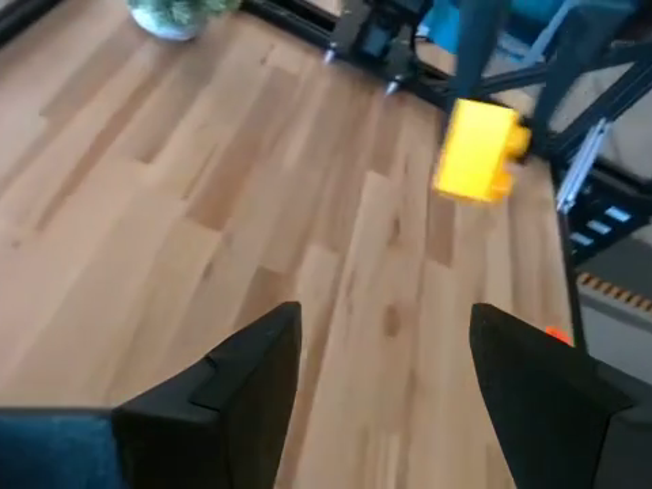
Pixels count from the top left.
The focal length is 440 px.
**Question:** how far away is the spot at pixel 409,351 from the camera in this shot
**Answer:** roughly 45.5 centimeters

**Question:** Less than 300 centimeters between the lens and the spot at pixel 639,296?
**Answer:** yep

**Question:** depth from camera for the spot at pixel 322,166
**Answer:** roughly 55.2 centimeters

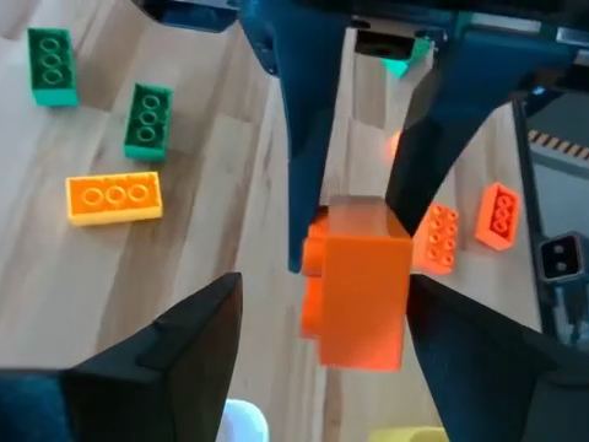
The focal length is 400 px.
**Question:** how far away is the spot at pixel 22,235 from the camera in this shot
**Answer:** roughly 29.4 centimeters

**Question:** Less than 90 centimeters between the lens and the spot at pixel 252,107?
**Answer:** yep

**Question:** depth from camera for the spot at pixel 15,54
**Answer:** roughly 34.4 centimeters

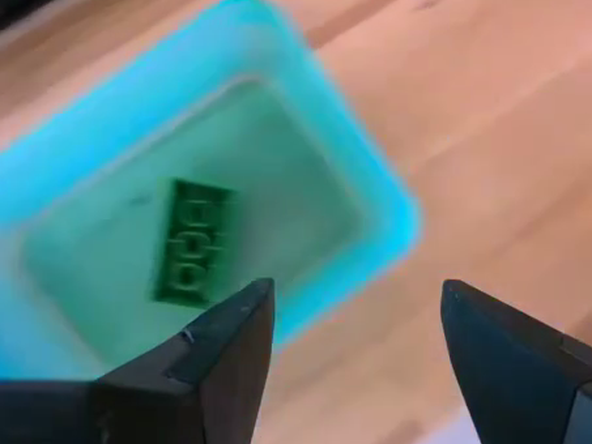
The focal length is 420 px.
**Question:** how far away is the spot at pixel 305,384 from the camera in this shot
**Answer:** roughly 24.8 centimeters

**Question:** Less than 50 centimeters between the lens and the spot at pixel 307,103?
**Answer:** yep

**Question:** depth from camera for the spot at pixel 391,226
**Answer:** roughly 24.3 centimeters

